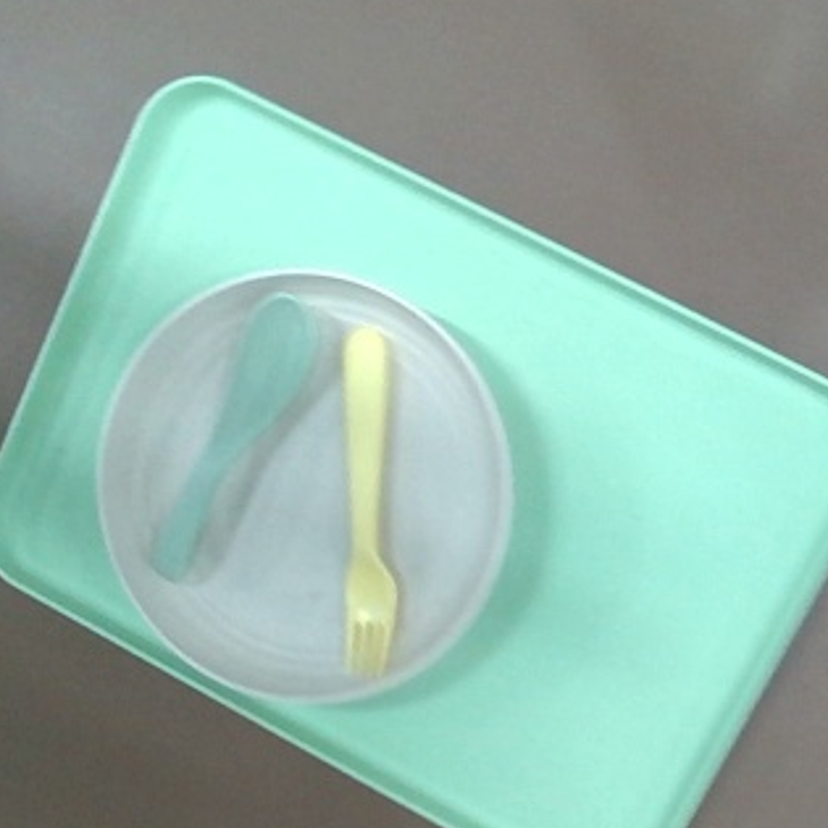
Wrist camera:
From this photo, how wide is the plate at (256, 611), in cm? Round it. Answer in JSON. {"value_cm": 20}
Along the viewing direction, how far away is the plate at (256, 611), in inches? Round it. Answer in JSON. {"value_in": 19}
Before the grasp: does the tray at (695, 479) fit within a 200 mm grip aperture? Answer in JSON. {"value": false}
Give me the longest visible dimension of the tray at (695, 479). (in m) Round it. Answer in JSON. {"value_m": 0.38}
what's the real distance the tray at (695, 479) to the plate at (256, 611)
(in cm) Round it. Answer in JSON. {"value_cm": 22}
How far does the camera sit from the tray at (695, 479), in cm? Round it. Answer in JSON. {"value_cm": 46}
